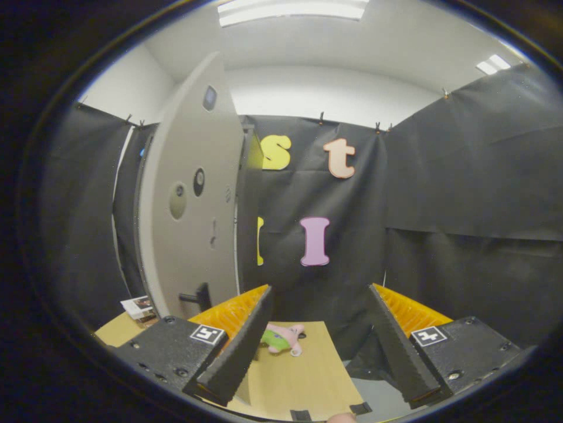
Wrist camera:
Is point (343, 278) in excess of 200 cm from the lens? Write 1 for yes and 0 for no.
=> 0
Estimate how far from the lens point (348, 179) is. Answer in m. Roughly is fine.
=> Somewhere near 0.97 m.
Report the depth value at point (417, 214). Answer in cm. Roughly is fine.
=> Approximately 69 cm.
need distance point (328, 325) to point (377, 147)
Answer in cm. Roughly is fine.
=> Close to 129 cm.
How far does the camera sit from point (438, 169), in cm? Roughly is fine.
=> Estimated at 54 cm.
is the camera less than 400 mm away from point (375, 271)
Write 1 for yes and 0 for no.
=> 0
